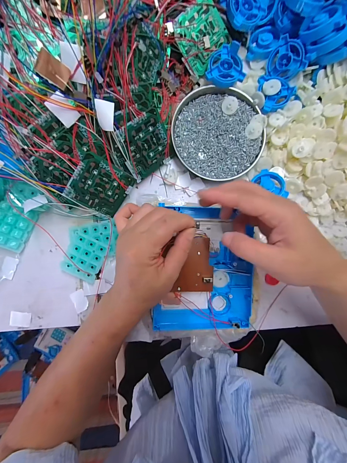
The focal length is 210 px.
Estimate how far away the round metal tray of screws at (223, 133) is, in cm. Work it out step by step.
Opposite edges: (212, 84), (212, 182)
Real size: about 14.5 cm
Size in the image = 182 - 84 = 98 px
Depth = focal length * real size / size in the image = 210 * 14.5 / 98 = 31.1 cm
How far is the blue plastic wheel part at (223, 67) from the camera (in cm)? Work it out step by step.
Opposite edges: (225, 44), (225, 88)
Real size: about 6.2 cm
Size in the image = 88 - 44 = 44 px
Depth = focal length * real size / size in the image = 210 * 6.2 / 44 = 29.6 cm
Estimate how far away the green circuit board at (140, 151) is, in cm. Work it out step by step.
Opposite edges: (128, 121), (154, 171)
Real size: about 7.7 cm
Size in the image = sqrt((154 - 128)^2 + (171 - 121)^2) = 56 px
Depth = focal length * real size / size in the image = 210 * 7.7 / 56 = 28.9 cm
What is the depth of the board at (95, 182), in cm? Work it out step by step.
Opposite edges: (72, 174), (123, 202)
Real size: about 7.7 cm
Size in the image = sqrt((123 - 72)^2 + (202 - 174)^2) = 58 px
Depth = focal length * real size / size in the image = 210 * 7.7 / 58 = 27.9 cm
